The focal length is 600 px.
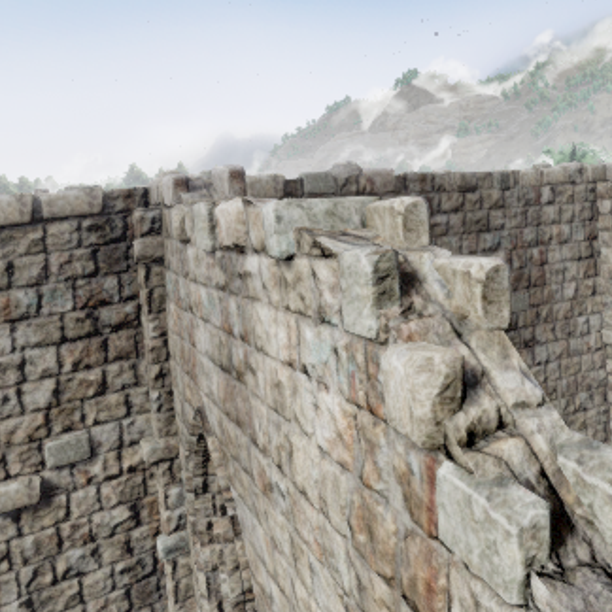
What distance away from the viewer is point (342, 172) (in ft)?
33.4

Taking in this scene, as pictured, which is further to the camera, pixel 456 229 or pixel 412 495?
pixel 456 229

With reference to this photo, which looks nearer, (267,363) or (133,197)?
(267,363)

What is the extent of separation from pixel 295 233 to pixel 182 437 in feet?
18.4

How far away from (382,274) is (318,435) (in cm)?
143

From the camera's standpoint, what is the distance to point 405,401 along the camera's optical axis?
2.75 metres

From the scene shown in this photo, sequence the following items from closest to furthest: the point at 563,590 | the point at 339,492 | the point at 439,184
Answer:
the point at 563,590 < the point at 339,492 < the point at 439,184

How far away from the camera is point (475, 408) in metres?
2.71

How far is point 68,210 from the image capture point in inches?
337

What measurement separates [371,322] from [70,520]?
25.2 feet

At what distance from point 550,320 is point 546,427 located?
10481mm

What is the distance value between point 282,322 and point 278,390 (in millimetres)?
561

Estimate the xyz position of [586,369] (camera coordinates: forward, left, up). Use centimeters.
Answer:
(1286, -623, -139)

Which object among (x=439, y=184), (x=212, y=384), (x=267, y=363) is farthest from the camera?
(x=439, y=184)

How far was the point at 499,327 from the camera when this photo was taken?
3088 millimetres

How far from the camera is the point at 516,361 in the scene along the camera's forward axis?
298 centimetres

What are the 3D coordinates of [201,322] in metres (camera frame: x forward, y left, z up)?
(6.94, 1.11, -0.14)

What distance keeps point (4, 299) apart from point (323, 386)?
241 inches

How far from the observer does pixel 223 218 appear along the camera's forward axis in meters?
5.18

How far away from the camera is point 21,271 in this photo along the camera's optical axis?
8.52 metres

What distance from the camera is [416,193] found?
34.9 feet

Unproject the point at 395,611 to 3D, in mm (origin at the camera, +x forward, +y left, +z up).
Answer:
(3307, -492, -1576)

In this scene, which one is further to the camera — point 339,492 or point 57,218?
point 57,218
